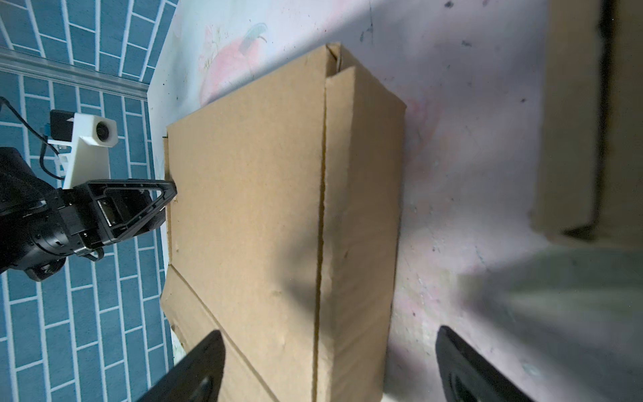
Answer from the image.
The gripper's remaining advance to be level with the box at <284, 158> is 45 millimeters.
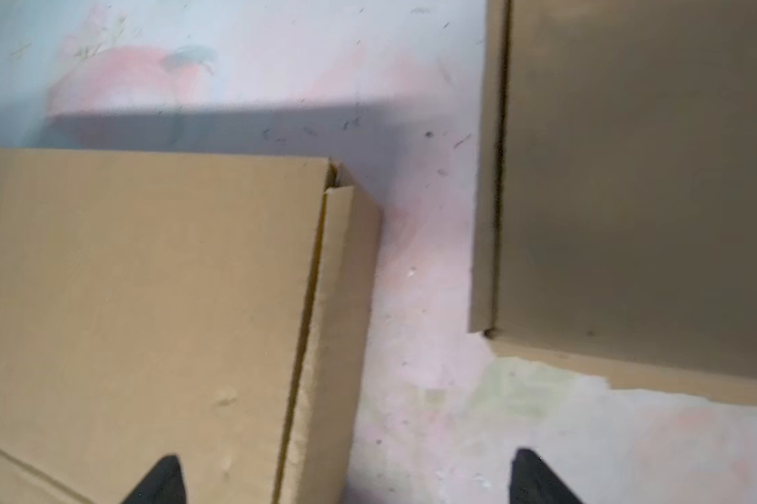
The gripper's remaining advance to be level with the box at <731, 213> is 56 millimeters.
